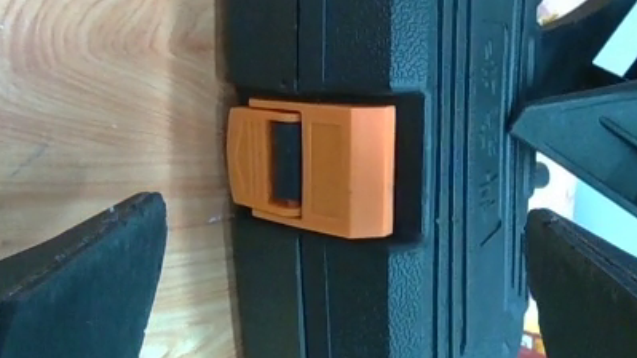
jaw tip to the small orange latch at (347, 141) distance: 2.6 cm
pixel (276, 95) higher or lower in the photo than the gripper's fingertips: higher
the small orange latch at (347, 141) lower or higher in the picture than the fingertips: higher
